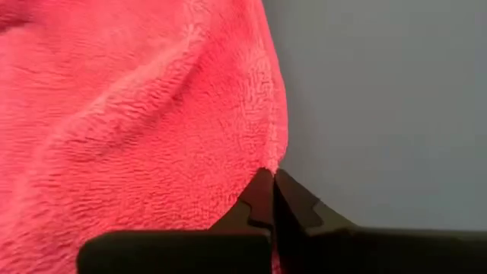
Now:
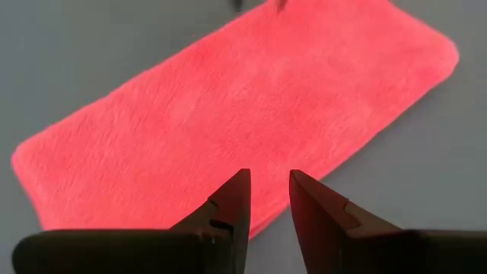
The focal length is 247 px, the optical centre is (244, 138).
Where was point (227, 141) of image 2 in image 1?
[115, 51]
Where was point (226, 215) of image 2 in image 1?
on the gripper
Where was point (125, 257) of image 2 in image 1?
on the gripper
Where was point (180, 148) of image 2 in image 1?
[58, 61]
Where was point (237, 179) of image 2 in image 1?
on the gripper
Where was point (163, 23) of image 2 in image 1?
out of view
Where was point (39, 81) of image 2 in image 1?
out of view
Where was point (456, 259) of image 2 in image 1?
on the gripper
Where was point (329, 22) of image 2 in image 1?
out of view
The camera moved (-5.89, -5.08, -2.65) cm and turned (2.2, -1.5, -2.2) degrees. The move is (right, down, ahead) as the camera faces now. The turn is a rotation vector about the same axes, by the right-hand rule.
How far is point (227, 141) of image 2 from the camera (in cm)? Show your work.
In image 1: (115, 51)
Lens distortion: small
Corrected for the turn = (115, 51) rotated by (-2.2, 1.5, 2.2) degrees = (128, 58)
Shift in x = 128 - 227 = -99 px
Pixels from centre = 128 - 244 = -116 px
Depth = (focal length * move right - pixels from centre * move ahead) / shift = (247 * (-5.89) - (-116) * (-2.65)) / (-99) = (-1454.83 - 307.4) / (-99) = -1762.23 / (-99) = 17.8 cm
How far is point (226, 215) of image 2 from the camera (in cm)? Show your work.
In image 1: it moves with the camera, so can't triangulate
Estimated depth ≈ 6.5 cm
